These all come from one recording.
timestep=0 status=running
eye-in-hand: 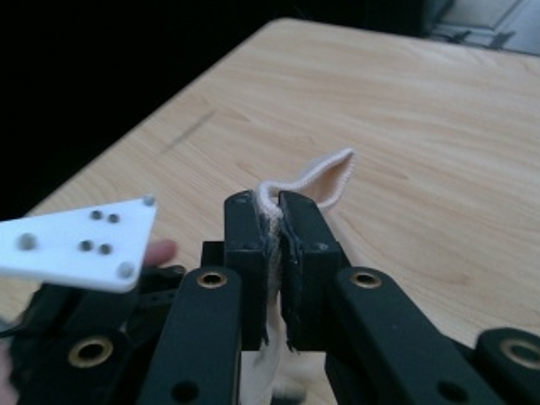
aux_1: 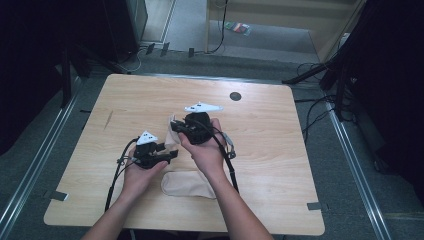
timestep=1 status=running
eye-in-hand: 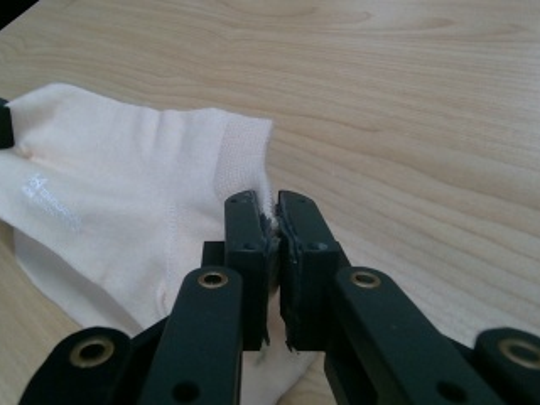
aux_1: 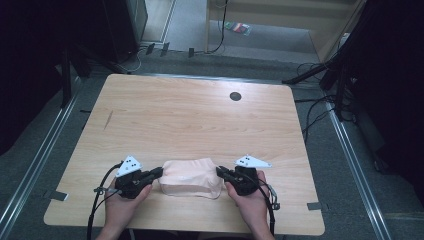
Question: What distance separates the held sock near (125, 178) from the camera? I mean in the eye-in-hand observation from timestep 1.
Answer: It's roughly 0.130 m from the lens.

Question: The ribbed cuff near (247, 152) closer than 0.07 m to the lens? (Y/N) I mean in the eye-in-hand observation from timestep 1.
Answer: N

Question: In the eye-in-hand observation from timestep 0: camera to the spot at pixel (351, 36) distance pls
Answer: About 0.456 m from the camera.

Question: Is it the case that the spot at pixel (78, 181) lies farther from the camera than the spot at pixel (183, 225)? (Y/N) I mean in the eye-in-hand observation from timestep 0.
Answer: Y

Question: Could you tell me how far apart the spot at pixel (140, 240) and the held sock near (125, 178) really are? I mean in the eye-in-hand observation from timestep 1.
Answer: My estimate is 0.031 m.

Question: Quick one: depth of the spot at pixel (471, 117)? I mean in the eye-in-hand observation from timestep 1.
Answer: 0.185 m, roughly.

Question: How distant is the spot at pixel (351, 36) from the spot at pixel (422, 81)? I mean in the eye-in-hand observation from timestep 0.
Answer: About 0.127 m, straight-line.

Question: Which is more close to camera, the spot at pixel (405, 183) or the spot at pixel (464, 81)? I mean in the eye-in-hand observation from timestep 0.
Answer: The nearer one is the spot at pixel (405, 183).

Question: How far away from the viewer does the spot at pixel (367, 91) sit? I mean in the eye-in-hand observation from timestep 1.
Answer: It's about 0.211 m away.

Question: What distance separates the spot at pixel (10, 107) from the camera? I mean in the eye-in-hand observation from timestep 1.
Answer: 0.177 m, roughly.

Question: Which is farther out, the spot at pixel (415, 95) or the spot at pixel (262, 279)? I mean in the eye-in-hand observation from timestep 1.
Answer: The spot at pixel (415, 95) is further.

